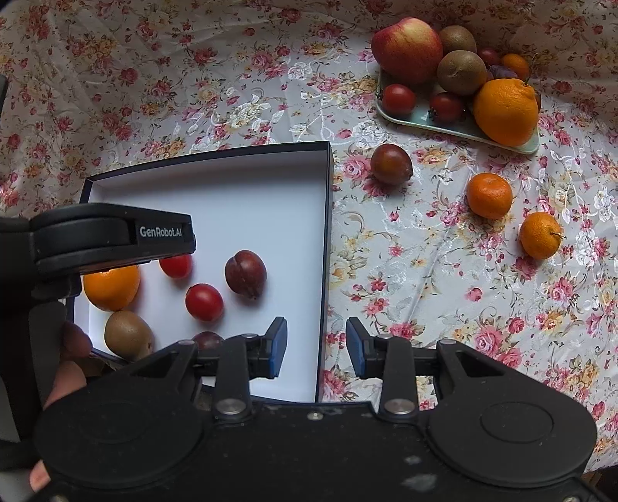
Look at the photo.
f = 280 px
**is the camera less than 600 millimeters away from the tomato at [177, 266]
Return a boolean.**
true

**What is the distance between the camera and the plum at [207, 340]? Use a full sentence.**
Seen from the camera, the plum at [207, 340] lies at a depth of 224 millimeters.

**Need depth of the point at [233, 379] from the camera. Use a full sentence.**
The picture puts the point at [233, 379] at a depth of 66 millimeters.

